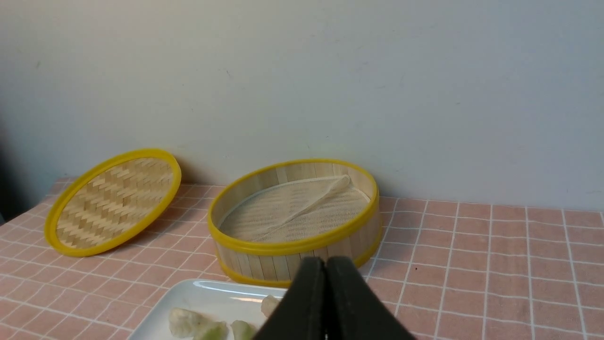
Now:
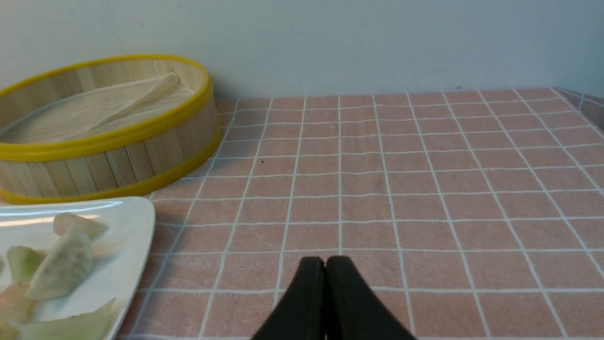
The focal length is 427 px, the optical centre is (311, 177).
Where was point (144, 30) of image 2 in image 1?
[328, 141]
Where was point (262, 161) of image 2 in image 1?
[416, 268]
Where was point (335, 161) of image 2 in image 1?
[482, 279]
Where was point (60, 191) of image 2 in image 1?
[265, 276]
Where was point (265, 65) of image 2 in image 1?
[424, 173]
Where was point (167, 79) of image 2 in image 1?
[342, 181]
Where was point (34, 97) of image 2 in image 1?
[246, 189]
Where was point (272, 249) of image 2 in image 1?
out of view
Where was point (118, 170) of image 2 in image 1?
hidden
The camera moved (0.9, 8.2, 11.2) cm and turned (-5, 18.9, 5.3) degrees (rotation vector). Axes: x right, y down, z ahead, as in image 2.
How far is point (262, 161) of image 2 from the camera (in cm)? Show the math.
Match in image 1: (416, 268)
Lens distortion: small
With the camera's turn undone = (416, 268) rotated by (5, -18.9, -5.3) degrees = (279, 224)
Disparity in y = 224 - 161 = 63 px
Pixels from centre = 224 - 177 = 47 px
Depth = (focal length * move down - pixels from centre * move ahead) / disparity = (427 * 8.2 - 47 * 11.2) / 63 = (3501.4 - 526.4) / 63 = 2975 / 63 = 47.2 cm
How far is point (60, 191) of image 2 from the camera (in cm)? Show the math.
Match in image 1: (265, 276)
Lens distortion: small
With the camera's turn undone = (265, 276) rotated by (5, -18.9, -5.3) degrees = (123, 255)
Disparity in y = 255 - 191 = 64 px
Pixels from centre = 255 - 177 = 78 px
Depth = (focal length * move down - pixels from centre * move ahead) / disparity = (427 * 8.2 - 78 * 11.2) / 64 = (3501.4 - 873.6) / 64 = 2627.8 / 64 = 41.1 cm
